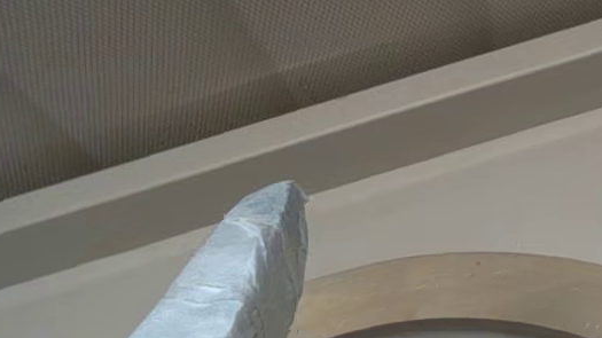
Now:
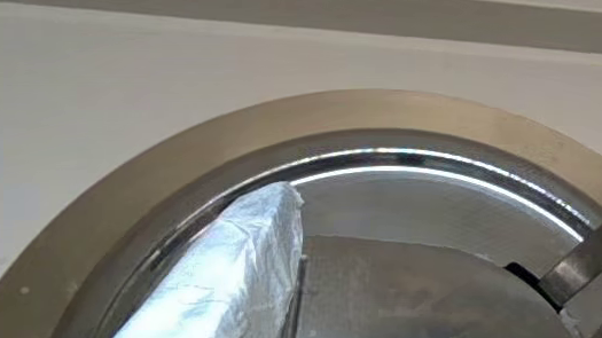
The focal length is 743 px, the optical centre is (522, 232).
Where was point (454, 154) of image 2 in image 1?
out of view
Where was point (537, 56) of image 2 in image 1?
[504, 151]
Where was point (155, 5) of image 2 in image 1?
[15, 274]
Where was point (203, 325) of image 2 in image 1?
on the gripper
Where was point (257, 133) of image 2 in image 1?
out of view
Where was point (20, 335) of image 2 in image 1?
out of view
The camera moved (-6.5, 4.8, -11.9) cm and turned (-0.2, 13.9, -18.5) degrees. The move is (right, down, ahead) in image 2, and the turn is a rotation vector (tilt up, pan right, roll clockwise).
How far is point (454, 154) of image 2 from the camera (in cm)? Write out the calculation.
Match in image 1: out of view, so can't triangulate
Estimated depth ≈ 32.8 cm
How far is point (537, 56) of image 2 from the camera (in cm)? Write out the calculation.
Match in image 1: (504, 151)
Lens distortion: small
Without the rotation = (504, 151) rotated by (0.2, -13.9, 18.5) degrees = (351, 115)
Disparity in x = 351 − 537 = -186 px
Pixels from centre = 351 − 522 = -171 px
Depth = (focal length × move right − pixels from centre × move ahead) ÷ disparity = (743 × (-6.5) − (-171) × (-11.9)) ÷ (-186) = (-4829.5 − 2034.9) ÷ (-186) = -6864.4 ÷ (-186) = 36.9 cm
